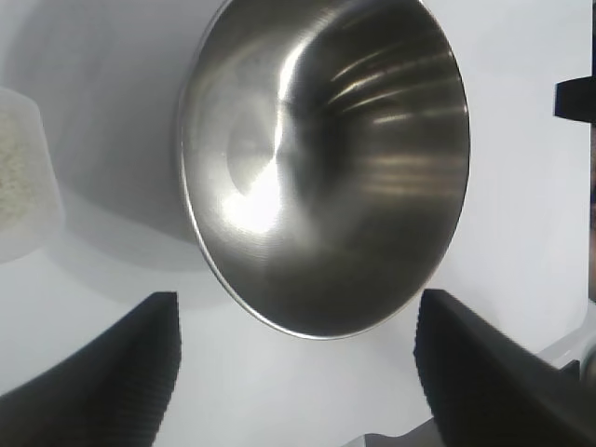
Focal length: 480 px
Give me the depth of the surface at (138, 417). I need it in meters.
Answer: 0.095 m, roughly.
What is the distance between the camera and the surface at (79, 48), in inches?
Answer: It's about 11.0 in away.
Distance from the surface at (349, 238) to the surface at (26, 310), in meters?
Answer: Roughly 0.206 m.
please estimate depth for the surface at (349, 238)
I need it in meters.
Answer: Maybe 0.340 m.
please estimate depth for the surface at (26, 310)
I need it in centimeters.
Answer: The depth is 28.0 cm.
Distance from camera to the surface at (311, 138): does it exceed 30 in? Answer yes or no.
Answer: No
